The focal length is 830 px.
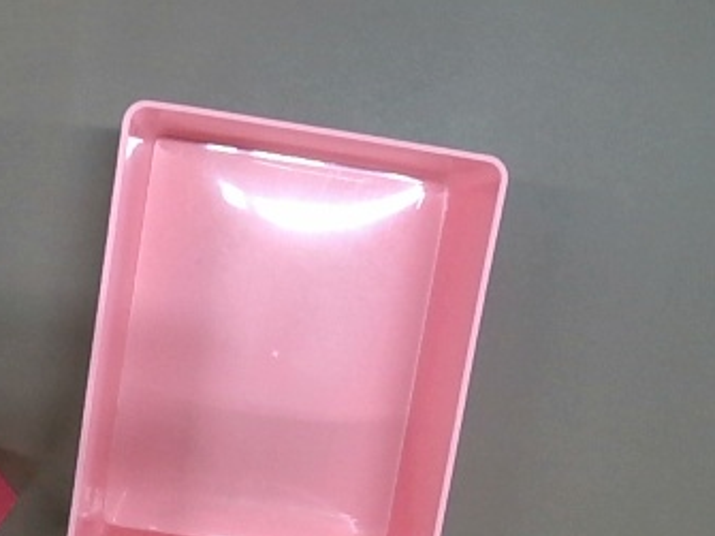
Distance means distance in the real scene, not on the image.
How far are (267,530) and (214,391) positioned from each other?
0.384 feet

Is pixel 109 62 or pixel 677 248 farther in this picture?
pixel 677 248

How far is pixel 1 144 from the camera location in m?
0.58

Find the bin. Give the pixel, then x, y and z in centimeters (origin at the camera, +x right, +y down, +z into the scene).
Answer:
(468, 321), at (6.9, 3.5, 54.2)

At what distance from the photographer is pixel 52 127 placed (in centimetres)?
58.1

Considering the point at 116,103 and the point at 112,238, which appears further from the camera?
the point at 116,103

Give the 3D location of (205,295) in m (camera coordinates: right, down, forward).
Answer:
(-0.113, 0.021, 0.603)

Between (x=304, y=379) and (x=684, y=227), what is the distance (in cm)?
30.6

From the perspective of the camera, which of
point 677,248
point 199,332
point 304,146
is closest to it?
point 304,146

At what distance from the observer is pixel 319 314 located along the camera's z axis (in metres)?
0.62

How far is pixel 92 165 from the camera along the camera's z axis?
1.925 feet

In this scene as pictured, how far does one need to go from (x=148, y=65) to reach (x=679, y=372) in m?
0.46

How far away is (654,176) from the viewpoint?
0.65m

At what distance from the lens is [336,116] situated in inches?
24.01

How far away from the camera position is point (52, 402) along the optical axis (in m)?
0.60

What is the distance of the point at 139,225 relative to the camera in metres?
0.58

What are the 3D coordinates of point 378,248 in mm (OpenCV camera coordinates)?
(14, -14, 618)

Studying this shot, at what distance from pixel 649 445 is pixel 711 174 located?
0.689ft
